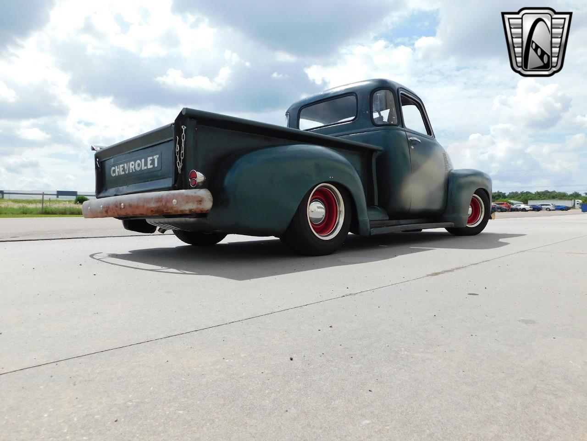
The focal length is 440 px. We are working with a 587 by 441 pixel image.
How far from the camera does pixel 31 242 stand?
6.35 meters

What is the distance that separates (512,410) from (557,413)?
0.43 feet

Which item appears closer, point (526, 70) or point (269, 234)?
point (269, 234)

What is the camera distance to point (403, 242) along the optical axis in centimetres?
665

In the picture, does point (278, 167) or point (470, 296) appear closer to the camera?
point (470, 296)

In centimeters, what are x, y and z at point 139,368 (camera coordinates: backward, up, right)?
(-167, -56, -59)

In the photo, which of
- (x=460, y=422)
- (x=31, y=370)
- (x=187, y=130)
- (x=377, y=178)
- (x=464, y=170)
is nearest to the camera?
(x=460, y=422)

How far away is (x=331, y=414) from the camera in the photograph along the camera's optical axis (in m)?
1.36

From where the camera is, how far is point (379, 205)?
6.05 metres

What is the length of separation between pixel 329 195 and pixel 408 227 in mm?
1771

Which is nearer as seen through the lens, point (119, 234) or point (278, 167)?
point (278, 167)

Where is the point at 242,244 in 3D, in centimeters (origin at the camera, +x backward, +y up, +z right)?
(-651, -35, -75)

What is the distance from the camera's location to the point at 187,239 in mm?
6129

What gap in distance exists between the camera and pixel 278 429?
1274 mm

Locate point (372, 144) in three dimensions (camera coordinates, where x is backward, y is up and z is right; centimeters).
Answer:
(-605, 105, 109)

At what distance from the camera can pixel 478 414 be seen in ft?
4.47

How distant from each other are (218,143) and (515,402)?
3289 millimetres

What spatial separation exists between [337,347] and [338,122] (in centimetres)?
502

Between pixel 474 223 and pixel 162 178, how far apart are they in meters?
5.85

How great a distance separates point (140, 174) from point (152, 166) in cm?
26

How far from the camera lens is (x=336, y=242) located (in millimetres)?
4969

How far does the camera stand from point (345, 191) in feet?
16.5

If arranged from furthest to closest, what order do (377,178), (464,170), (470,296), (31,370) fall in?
1. (464,170)
2. (377,178)
3. (470,296)
4. (31,370)
